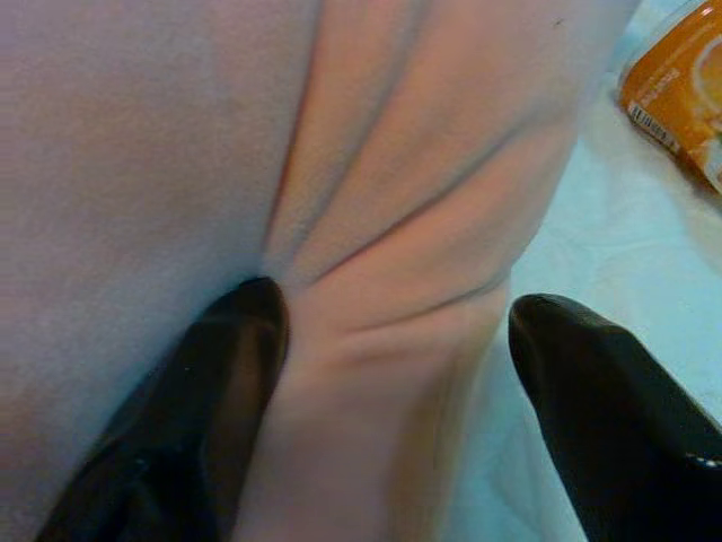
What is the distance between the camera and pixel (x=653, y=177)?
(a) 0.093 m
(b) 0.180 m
b
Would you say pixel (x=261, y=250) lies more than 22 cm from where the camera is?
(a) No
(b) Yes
a
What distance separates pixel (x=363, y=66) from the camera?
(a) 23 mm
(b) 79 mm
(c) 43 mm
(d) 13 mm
b
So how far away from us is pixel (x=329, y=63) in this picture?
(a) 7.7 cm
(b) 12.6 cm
a
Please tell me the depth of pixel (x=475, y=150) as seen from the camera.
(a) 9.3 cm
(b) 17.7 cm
a
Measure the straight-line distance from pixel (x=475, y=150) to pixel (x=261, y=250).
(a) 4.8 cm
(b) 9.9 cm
a
